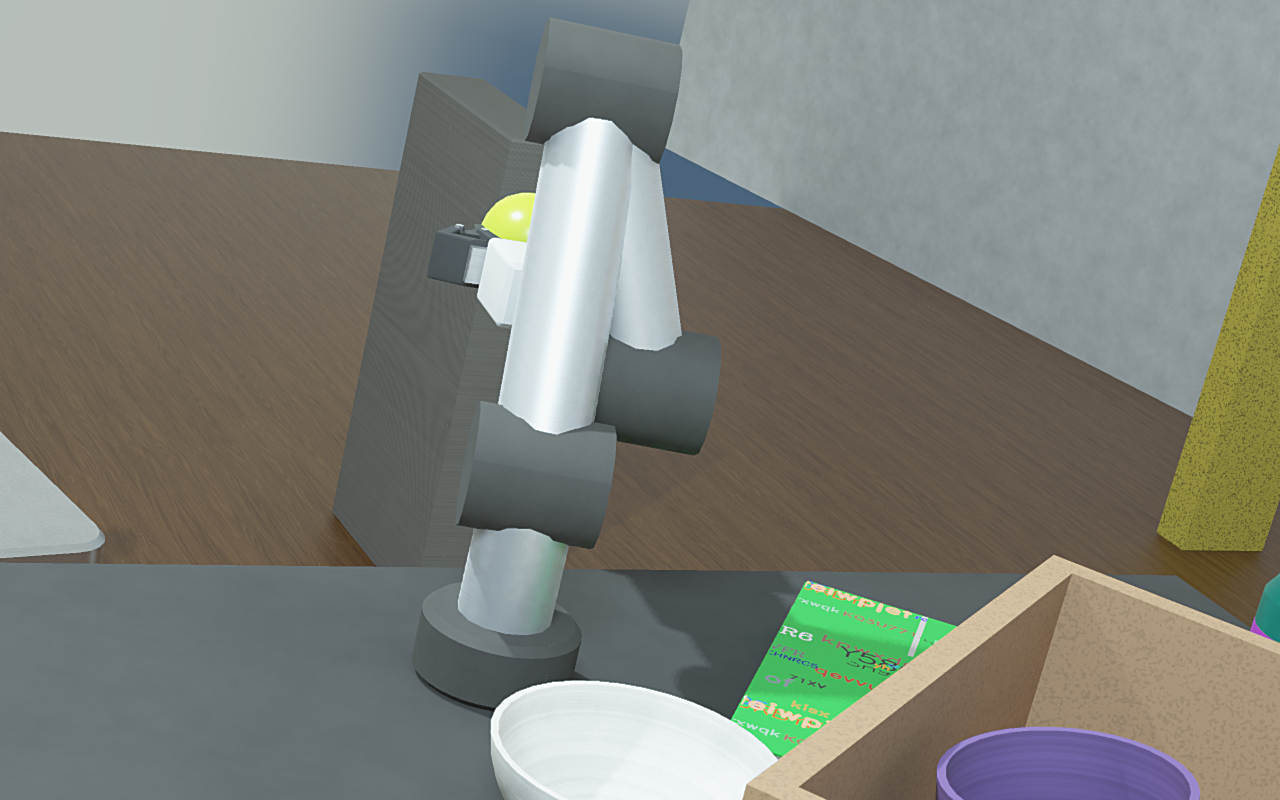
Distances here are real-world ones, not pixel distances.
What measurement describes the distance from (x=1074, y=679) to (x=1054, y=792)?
0.451ft

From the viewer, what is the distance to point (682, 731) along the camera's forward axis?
107.3 centimetres

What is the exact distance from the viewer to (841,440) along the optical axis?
447.3 centimetres

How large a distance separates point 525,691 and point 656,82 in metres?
0.295

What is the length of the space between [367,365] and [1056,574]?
258.6 cm

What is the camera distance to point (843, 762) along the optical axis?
2.567 feet

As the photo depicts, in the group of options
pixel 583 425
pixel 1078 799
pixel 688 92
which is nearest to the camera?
pixel 1078 799

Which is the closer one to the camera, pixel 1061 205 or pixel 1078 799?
pixel 1078 799

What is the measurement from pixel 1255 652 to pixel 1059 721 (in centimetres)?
9.0

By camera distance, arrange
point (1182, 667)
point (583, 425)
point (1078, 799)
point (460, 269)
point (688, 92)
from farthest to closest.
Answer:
1. point (688, 92)
2. point (460, 269)
3. point (583, 425)
4. point (1182, 667)
5. point (1078, 799)

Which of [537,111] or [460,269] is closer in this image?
[537,111]

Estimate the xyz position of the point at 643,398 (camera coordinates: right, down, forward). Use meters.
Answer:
(0.002, -0.001, 1.151)

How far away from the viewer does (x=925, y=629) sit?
1.268m

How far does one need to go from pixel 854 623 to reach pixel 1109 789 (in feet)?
1.323

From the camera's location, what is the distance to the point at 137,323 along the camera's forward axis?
420.5cm

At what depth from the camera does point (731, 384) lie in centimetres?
464.7

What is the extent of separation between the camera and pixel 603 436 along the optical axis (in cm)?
111.8

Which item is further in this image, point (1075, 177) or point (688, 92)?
point (688, 92)

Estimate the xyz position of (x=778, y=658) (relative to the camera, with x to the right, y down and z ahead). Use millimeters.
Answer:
(69, 128, 1189)

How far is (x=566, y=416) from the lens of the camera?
1.115 meters

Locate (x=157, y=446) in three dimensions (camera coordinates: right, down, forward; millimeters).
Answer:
(-742, 72, 3691)

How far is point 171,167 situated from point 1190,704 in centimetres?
446.4

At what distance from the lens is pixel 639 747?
107.5cm
